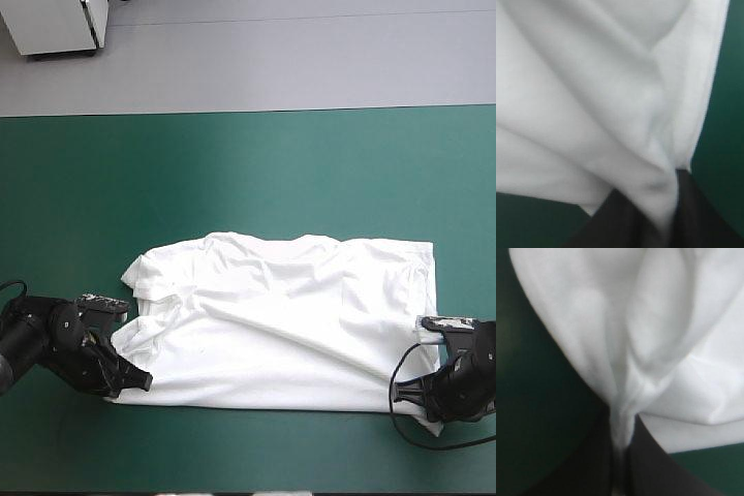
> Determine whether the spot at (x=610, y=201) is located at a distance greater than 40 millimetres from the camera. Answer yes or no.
Yes.
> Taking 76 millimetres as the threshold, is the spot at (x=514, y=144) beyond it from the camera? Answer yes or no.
Yes.
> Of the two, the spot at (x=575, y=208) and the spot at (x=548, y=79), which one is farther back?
The spot at (x=575, y=208).
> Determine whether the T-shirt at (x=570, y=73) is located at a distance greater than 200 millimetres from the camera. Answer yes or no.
No.
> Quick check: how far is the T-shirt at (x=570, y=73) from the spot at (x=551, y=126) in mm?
18 millimetres.
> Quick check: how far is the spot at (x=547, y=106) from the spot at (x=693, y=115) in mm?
45 millimetres.
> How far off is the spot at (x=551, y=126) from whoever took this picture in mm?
107 millimetres.
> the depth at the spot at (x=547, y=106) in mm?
106 millimetres.
